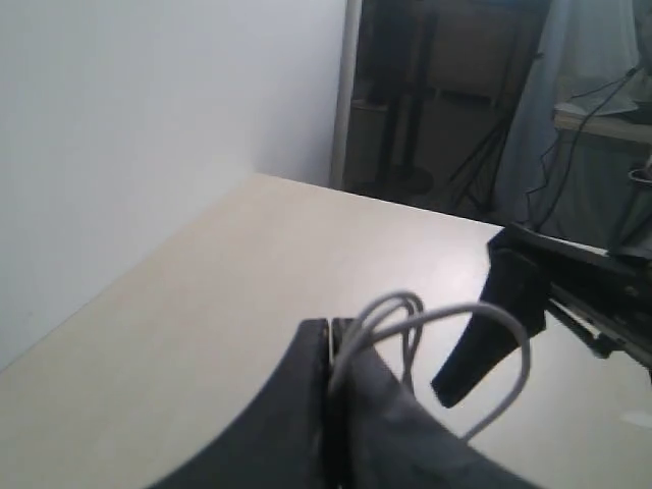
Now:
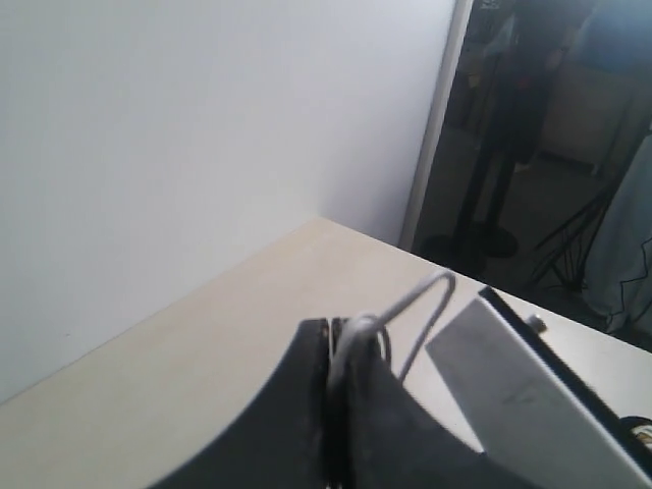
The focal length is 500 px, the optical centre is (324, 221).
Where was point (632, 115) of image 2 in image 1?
[518, 44]
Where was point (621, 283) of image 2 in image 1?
[527, 194]
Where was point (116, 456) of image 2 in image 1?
[109, 412]
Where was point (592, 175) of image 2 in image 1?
[490, 105]
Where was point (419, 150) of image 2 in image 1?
[334, 97]
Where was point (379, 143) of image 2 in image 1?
[297, 92]
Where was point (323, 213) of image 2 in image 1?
[255, 167]
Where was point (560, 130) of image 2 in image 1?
[457, 66]
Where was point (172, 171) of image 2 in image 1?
[105, 137]
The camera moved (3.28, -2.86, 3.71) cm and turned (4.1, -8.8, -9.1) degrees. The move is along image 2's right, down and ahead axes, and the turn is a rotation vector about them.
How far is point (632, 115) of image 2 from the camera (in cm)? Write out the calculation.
Same point in image 1: (518, 44)
Lens distortion: small
Without the rotation = (518, 44) rotated by (-4.1, 8.8, 9.1) degrees = (632, 112)
Parallax in y = 112 - 115 = -3 px, too small to triangulate
Depth ~ 312.5 cm
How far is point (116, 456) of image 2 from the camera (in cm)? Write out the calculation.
Same point in image 1: (109, 412)
Lens distortion: small
Without the rotation = (109, 412) rotated by (-4.1, 8.8, 9.1) degrees = (161, 412)
Parallax in x = 161 - 116 = 45 px
Pixels from centre = 161 - 324 = -163 px
Depth = (focal length * move right - pixels from centre * move ahead) / parallax = (500 * 3.28 - (-163) * 3.71) / 45 = (1640 - (-604.73)) / 45 = 2244.73 / 45 = 49.9 cm
